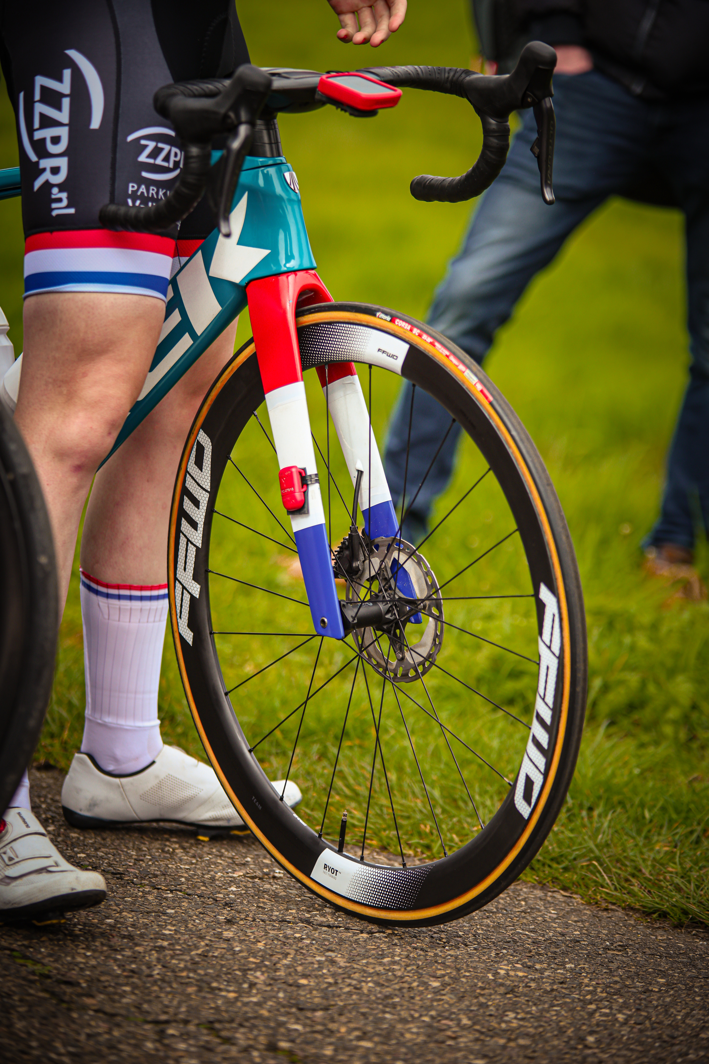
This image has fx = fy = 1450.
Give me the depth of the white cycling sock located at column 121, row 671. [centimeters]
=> about 167.0 centimeters
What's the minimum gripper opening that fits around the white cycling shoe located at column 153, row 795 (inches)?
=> about 3.5 inches
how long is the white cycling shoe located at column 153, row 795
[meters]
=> about 0.276 meters
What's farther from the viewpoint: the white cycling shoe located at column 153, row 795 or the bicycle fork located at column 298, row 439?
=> the white cycling shoe
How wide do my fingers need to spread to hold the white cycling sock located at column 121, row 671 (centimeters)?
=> about 8.6 centimeters
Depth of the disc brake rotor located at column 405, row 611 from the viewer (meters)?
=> about 1.467 meters
